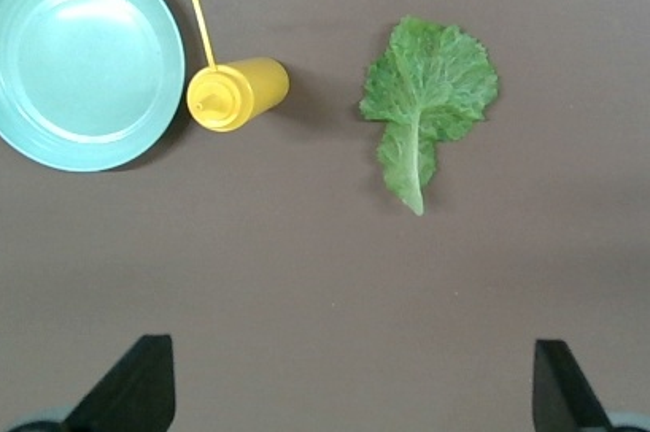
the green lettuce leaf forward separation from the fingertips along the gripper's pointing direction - 397mm
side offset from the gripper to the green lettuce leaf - Right 45mm
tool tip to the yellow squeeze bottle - 291mm
